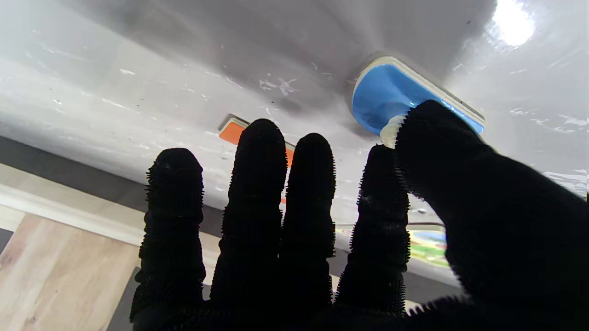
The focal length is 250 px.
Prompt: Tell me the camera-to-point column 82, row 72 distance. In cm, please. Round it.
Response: 14 centimetres

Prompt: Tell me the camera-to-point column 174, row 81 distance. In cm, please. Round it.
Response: 12 centimetres

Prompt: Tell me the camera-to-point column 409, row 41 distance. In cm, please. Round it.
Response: 7 centimetres

